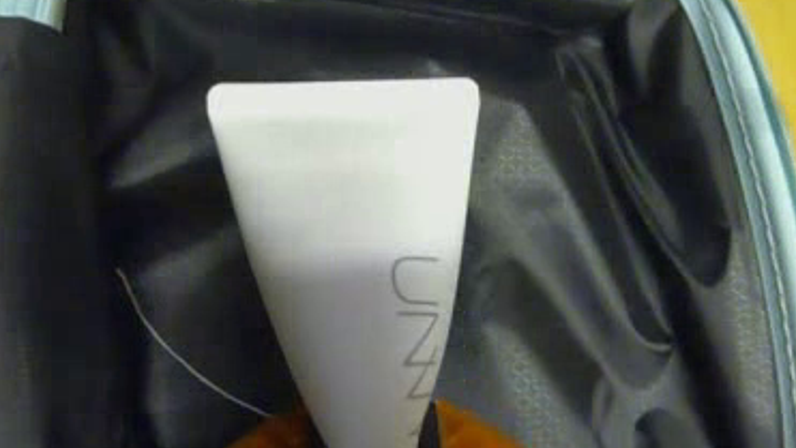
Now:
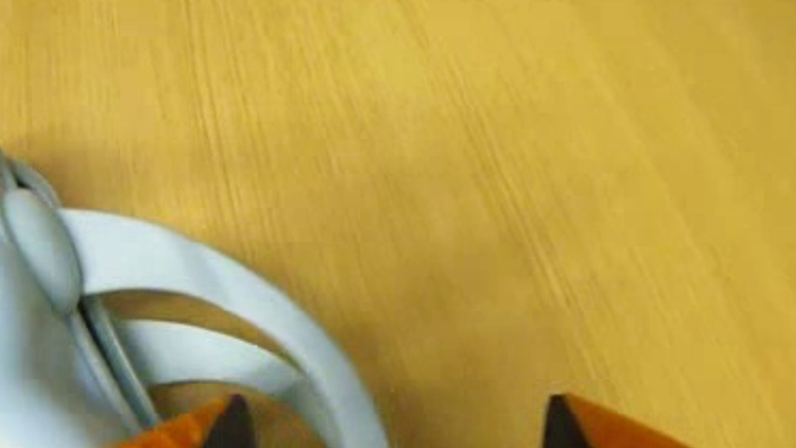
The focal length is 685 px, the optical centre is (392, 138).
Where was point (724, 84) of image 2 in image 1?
out of view
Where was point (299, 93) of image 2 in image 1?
hidden
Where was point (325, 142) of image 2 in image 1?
hidden
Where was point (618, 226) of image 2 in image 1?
out of view
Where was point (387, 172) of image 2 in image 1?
hidden
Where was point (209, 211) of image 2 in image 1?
hidden
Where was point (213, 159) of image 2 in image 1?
hidden
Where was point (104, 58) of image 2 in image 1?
out of view
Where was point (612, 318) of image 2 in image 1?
out of view
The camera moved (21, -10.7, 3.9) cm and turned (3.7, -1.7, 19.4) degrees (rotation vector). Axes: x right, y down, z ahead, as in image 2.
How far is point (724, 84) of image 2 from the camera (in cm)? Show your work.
Same point in image 1: out of view, so can't triangulate
Depth by eye ≈ 42.7 cm
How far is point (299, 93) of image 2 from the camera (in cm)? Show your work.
Same point in image 1: hidden, so can't triangulate
Depth by eye ≈ 33.6 cm
